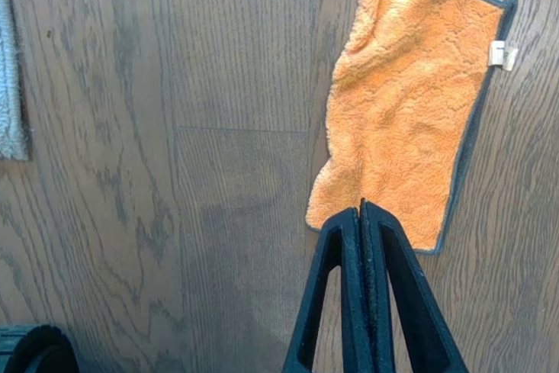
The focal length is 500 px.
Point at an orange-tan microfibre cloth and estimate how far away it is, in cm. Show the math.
Location: (411, 66)
Edges: (330, 90), (477, 132)
Size in the image = √((477 − 330)² + (132 − 90)²) = 153 px
True size ≈ 14.1 cm
Distance = focal length × true size ÷ size in the image = 500 × 14.1 ÷ 153 = 46.1 cm
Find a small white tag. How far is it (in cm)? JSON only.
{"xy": [502, 55], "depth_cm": 42.0}
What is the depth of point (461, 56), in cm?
42.2
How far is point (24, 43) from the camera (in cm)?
44.3
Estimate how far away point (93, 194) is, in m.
0.492
